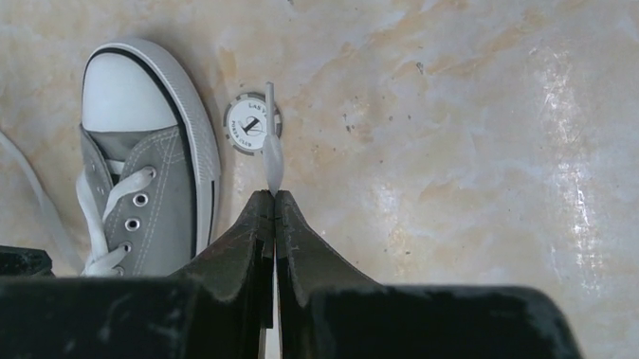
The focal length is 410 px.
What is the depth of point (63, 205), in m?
0.34
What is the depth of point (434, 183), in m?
0.23
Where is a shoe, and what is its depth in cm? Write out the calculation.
Position in the image: (149, 180)
Endpoints: (82, 156), (217, 156)
Size in pixels = 217 − 82 = 135 px
Physical size ≈ 8.5 cm
Depth = focal length × physical size ÷ size in pixels = 410 × 8.5 ÷ 135 = 25.8 cm
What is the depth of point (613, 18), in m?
0.19
